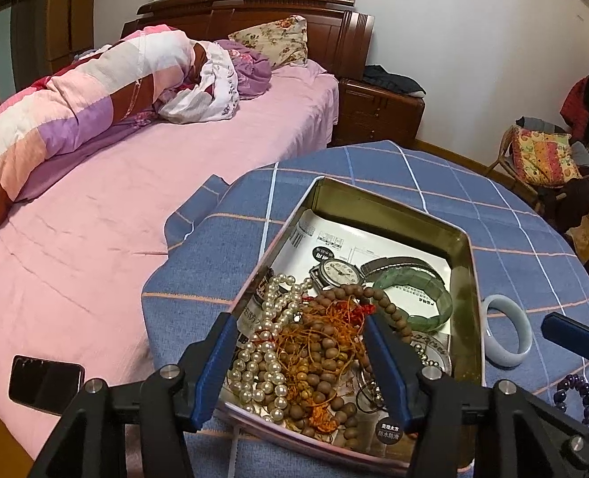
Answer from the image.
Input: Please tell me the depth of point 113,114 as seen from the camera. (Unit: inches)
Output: 23.2
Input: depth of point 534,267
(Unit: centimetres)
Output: 25.8
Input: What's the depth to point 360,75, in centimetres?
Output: 147.7
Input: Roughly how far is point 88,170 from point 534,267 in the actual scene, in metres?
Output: 0.921
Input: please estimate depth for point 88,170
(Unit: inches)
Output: 21.6
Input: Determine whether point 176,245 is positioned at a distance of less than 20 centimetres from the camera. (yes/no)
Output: No
